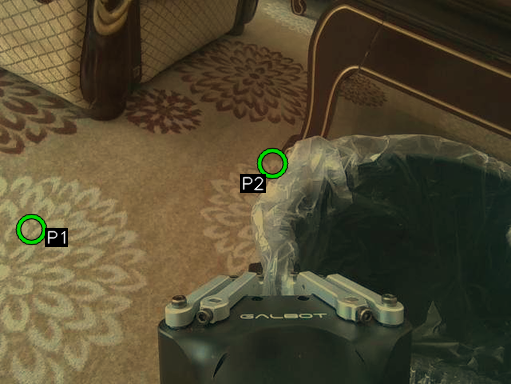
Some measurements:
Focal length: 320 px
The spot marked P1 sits 58cm from the camera.
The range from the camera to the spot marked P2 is 87cm.
